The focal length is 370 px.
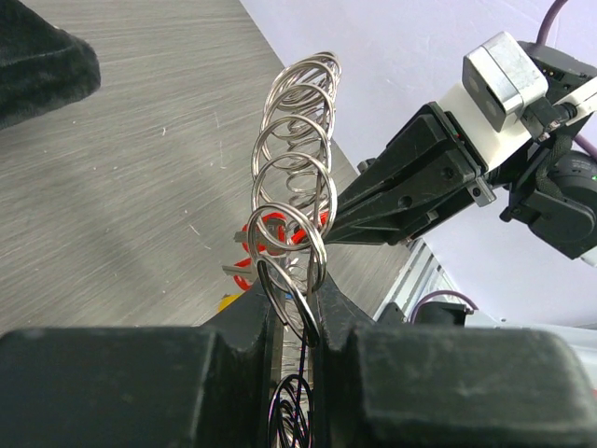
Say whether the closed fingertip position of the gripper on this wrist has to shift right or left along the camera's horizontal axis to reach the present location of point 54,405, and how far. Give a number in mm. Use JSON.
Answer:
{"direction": "left", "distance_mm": 18}

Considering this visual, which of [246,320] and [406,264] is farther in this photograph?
[406,264]

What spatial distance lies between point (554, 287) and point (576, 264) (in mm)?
62

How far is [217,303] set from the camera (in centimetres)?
42.5

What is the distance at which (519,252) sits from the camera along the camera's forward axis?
688 millimetres

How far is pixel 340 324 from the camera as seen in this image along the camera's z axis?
0.266 ft

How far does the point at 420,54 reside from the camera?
60.8 cm

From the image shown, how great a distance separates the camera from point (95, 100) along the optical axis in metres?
0.42

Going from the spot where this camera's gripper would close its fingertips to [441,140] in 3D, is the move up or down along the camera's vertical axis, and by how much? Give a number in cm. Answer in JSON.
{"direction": "up", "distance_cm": 7.1}

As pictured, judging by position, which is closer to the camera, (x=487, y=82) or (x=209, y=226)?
(x=487, y=82)

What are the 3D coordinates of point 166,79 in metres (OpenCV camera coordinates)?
(-0.183, -0.202, 0.504)

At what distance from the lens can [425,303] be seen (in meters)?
0.50

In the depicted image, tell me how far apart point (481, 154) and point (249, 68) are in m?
0.50

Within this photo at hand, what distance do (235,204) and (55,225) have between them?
0.21 m

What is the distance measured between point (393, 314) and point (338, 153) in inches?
12.37

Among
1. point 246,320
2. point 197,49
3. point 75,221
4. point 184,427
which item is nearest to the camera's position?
point 184,427

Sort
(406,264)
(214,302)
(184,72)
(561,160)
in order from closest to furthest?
(561,160), (214,302), (184,72), (406,264)

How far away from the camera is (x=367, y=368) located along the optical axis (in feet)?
0.10

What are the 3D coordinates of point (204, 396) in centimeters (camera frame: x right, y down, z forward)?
(-0.8, 1.4, 3.0)

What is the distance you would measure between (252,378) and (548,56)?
28.1cm

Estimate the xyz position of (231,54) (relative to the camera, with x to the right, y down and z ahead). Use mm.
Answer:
(-113, -290, 616)

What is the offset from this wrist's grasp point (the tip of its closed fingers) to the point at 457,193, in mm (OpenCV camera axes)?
(112, -39, 102)

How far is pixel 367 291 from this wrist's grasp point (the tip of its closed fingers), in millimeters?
478

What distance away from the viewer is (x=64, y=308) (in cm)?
32.7

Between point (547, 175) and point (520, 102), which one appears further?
point (547, 175)

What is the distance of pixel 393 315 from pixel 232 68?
0.49 metres

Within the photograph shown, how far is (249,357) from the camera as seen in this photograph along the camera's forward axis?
0.142 ft
